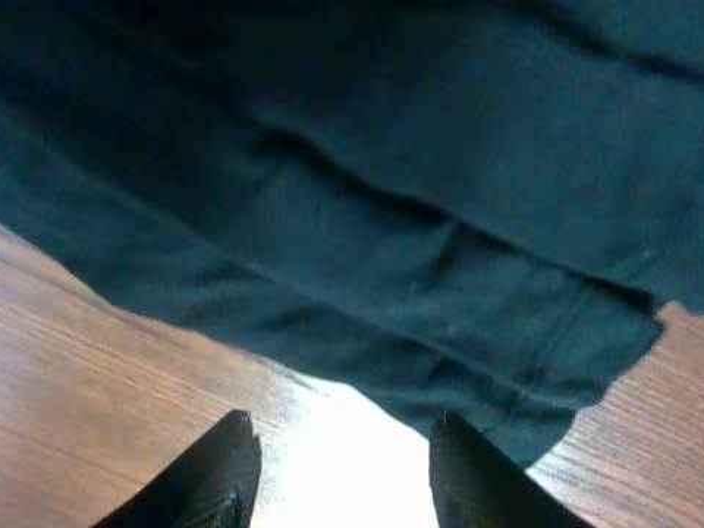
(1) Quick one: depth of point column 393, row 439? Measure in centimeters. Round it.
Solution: 17 cm
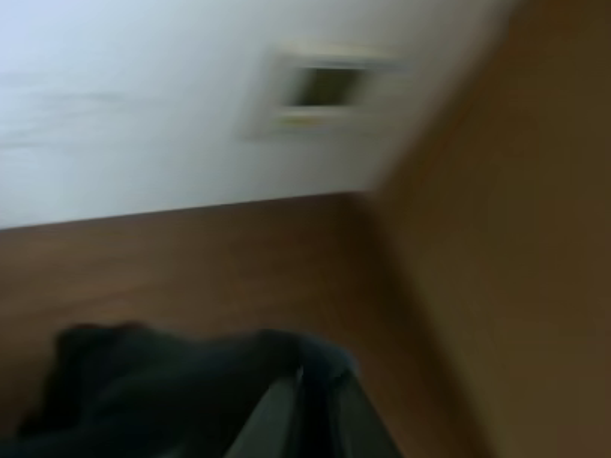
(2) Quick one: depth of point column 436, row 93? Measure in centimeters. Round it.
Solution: 61 cm
